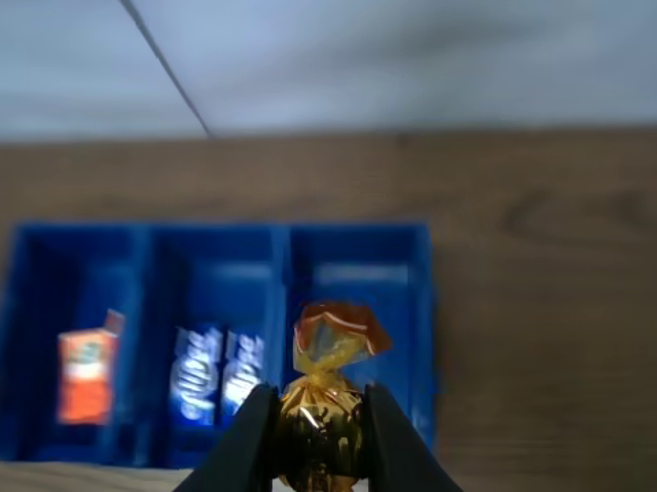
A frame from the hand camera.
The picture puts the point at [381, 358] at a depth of 34.1cm.
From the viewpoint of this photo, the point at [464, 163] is 39.3cm away.
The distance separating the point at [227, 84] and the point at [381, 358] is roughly 24.1cm.
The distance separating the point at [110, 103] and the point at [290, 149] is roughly 15.6cm.
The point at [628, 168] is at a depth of 37.8cm.
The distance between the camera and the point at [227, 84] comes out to 34.4cm.
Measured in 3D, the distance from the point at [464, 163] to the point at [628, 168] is 13.7cm.
